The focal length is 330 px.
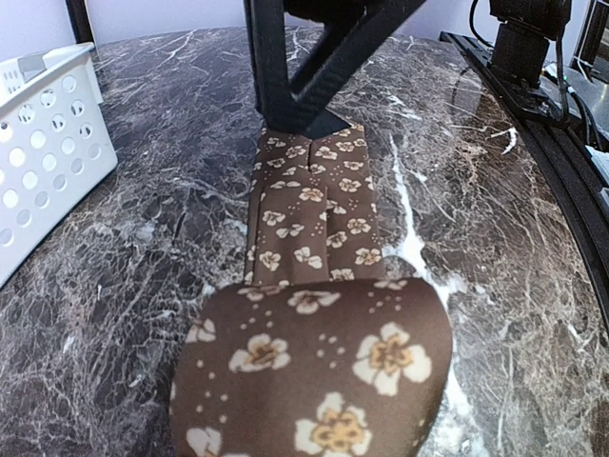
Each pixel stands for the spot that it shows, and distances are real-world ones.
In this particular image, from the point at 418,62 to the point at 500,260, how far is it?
281 millimetres

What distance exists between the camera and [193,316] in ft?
0.41

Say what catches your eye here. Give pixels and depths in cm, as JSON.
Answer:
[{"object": "basket", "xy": [38, 143], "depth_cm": 12.8}]

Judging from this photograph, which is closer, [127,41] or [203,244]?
[203,244]

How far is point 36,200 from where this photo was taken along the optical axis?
0.452 ft

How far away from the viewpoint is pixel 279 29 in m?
0.10

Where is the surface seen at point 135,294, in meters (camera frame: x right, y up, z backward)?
(-0.072, -0.029, -0.133)

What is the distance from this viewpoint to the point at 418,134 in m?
0.21

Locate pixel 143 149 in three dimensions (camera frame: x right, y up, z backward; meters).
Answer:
(-0.108, 0.057, -0.209)

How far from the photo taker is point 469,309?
0.12 m

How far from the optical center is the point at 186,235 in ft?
0.51

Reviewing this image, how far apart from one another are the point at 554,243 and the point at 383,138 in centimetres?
13.0

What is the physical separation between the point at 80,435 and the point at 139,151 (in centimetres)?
18.2

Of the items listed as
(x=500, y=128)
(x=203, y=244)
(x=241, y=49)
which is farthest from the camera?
(x=241, y=49)

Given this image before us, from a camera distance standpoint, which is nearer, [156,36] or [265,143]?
[265,143]

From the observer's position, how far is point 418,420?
45 mm

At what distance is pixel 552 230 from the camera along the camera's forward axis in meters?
0.15

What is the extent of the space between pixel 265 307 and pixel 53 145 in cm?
15.8
